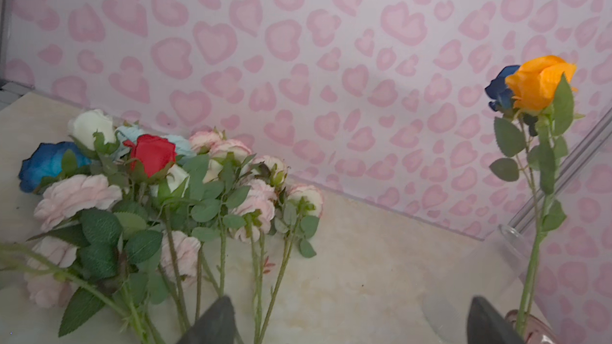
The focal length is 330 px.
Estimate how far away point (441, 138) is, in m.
0.77
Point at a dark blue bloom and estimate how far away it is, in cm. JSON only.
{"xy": [498, 91], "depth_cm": 43.3}
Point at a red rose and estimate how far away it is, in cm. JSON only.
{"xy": [151, 150], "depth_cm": 40.7}
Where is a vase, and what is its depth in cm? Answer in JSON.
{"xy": [492, 267], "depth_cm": 51.3}
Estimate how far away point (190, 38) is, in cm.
57.0
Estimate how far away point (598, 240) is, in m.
0.78
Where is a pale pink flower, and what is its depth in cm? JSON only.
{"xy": [80, 192], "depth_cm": 34.0}
